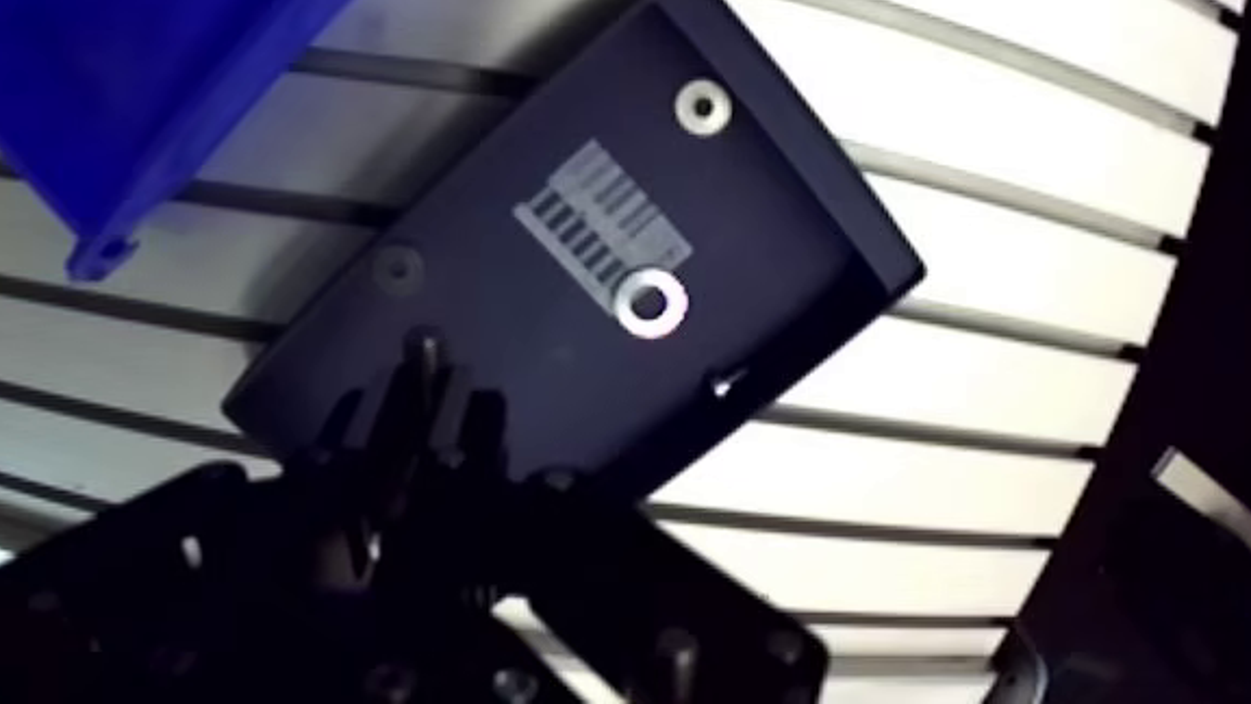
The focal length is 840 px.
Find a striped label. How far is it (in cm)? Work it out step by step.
Pixel: (591, 218)
Opposite edges: (553, 175), (635, 268)
Size in pixels = sqrt((635 - 553)^2 + (268 - 175)^2) = 124 px
True size ≈ 4.1 cm
Distance from the camera = focal length * true size / size in pixels = 840 * 4.1 / 124 = 27.8 cm
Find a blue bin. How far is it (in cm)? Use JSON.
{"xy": [109, 9], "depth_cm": 24.2}
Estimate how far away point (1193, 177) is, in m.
0.272
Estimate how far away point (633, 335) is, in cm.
28.5
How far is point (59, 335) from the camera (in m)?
0.288
